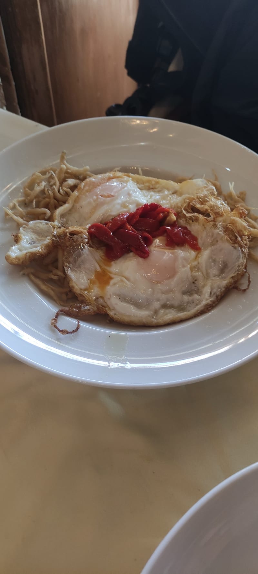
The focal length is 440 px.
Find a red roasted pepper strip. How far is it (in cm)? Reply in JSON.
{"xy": [141, 232], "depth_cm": 35.1}
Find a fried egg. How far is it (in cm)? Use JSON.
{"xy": [163, 266], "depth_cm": 33.7}
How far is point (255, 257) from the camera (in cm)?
32.7
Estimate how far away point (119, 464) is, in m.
0.242
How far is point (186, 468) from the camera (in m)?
0.241
